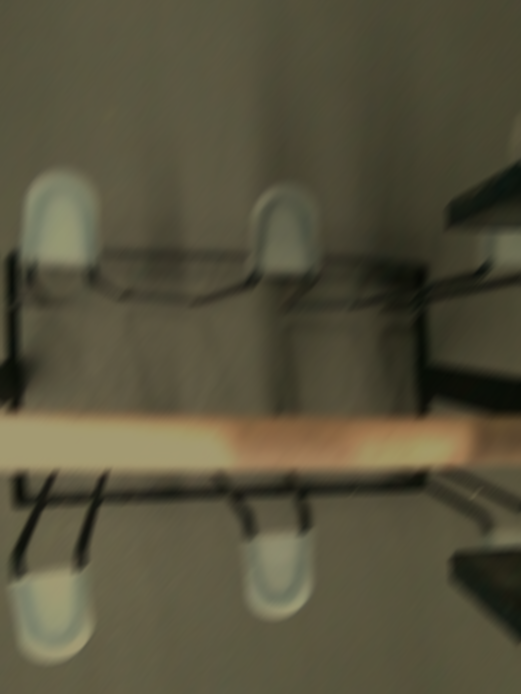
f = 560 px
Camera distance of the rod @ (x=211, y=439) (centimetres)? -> 13.0 cm
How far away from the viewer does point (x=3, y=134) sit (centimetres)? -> 28.9 cm
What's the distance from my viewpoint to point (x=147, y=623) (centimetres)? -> 30.4 cm
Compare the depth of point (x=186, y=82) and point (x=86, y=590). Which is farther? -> point (x=186, y=82)
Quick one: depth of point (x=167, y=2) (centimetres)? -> 29.9 cm
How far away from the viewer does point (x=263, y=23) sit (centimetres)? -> 30.7 cm
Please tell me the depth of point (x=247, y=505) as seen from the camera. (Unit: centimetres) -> 31.1 cm
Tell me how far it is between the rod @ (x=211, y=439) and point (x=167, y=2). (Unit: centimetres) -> 26.8 cm
